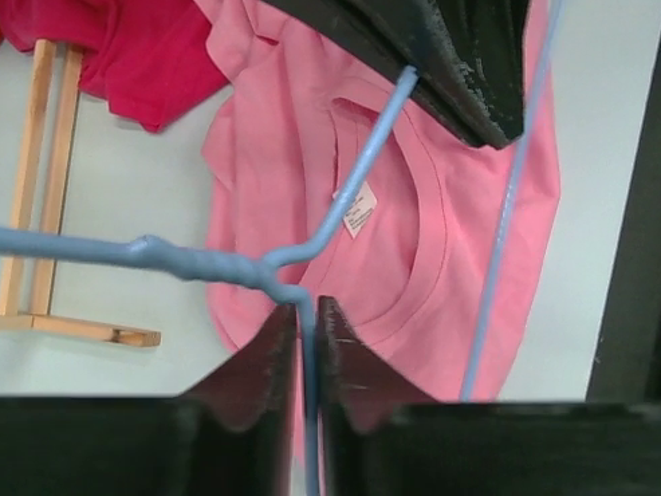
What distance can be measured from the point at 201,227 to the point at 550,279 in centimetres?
27.5

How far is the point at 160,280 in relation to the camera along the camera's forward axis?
452 mm

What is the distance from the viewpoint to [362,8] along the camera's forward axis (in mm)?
125

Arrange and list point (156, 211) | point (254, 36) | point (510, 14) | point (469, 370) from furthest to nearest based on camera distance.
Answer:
1. point (156, 211)
2. point (254, 36)
3. point (469, 370)
4. point (510, 14)

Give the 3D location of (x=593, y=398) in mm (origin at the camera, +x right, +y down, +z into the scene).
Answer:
(168, 97, 340)

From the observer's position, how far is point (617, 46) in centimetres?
35.8

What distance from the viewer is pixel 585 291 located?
34.6cm

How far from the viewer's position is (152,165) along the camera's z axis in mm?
470

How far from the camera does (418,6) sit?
0.385ft

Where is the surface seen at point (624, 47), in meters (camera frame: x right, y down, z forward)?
(0.198, -0.135, 0.357)

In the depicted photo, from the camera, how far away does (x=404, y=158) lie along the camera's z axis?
377mm

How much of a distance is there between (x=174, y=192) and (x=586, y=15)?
347mm

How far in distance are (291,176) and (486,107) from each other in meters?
0.26

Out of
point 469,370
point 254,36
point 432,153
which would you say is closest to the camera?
point 469,370

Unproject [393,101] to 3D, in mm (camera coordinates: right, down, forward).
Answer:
(16, -39, 138)

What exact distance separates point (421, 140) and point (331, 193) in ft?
0.24

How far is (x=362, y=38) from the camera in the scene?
0.13 metres

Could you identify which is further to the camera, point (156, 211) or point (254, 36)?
point (156, 211)

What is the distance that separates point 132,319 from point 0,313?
0.11m

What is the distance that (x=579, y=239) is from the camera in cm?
35.1

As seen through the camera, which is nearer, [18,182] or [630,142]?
[630,142]

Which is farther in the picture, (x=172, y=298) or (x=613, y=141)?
(x=172, y=298)

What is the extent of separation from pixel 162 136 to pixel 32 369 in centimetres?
25.4
